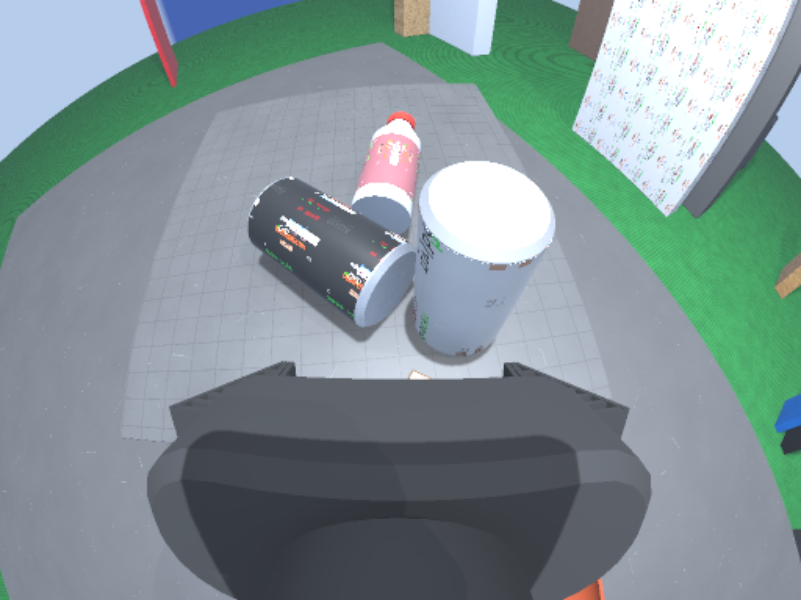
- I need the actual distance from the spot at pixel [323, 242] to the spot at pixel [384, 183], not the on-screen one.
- Around 3.1 inches
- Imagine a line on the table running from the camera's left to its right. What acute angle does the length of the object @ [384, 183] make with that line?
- Around 83 deg
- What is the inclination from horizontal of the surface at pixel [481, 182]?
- Around 0 deg
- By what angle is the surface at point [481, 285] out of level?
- Around 90 deg
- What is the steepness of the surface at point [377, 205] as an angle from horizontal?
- Around 90 deg
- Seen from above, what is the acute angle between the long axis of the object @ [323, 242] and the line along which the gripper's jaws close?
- Around 37 deg
